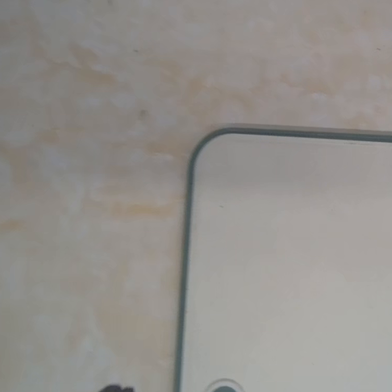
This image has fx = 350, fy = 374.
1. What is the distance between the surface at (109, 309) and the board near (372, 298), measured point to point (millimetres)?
Just about 206 mm.
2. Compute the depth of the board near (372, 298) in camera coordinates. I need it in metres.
The board near (372, 298) sits about 0.263 m away.
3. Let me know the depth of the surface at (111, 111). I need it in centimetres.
31.9 cm from the camera.
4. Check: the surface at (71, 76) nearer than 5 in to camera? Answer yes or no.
no
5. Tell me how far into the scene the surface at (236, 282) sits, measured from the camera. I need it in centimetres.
The surface at (236, 282) sits about 27.9 cm away.
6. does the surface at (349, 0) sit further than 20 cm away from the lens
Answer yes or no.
yes
